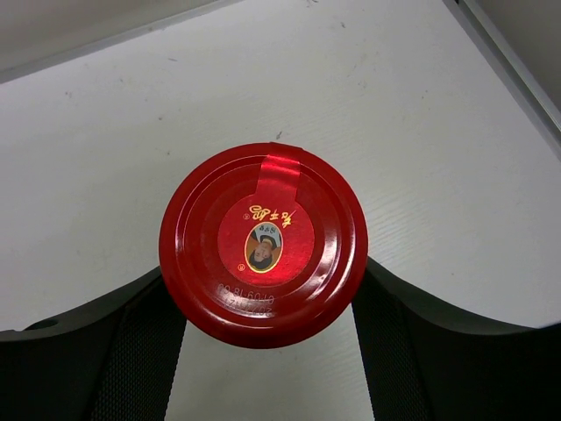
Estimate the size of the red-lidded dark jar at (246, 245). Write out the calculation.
True span ≈ 6.5 cm
Edges: (159, 245), (367, 245)
Span in pixels = 367 − 159 = 208 px
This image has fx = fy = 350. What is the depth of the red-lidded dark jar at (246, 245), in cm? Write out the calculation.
Depth = focal length × true span / span in pixels = 350 × 6.5 / 208 = 10.9 cm
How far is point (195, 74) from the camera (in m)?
0.29
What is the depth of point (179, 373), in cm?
22.0
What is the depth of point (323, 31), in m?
0.30
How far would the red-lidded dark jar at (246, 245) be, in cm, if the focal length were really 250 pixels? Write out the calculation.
Depth = focal length × true span / span in pixels = 250 × 6.5 / 208 = 7.8 cm
